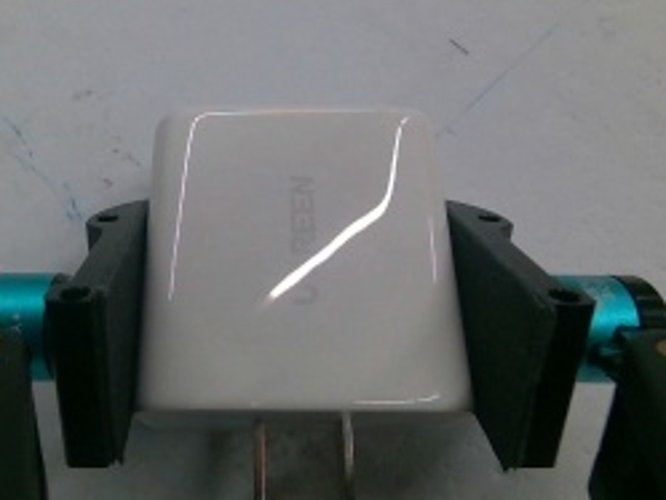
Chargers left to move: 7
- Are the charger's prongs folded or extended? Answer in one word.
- Extended
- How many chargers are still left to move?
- 7 chargers
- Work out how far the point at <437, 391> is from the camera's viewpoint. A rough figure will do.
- The point at <437, 391> sits about 0.07 meters away.
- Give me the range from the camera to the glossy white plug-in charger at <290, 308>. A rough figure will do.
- I'd say 0.07 meters.
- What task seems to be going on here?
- The gripper seems to be picking up or holding a charger.
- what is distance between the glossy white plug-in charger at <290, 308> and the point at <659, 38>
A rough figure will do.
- 0.12 meters
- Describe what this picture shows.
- Two black gripper jaws with teal parts behind them are on either side of a shiny white block with metal prongs, above a pale, marked surface.
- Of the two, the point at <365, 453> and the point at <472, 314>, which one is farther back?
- That's the point at <365, 453>.
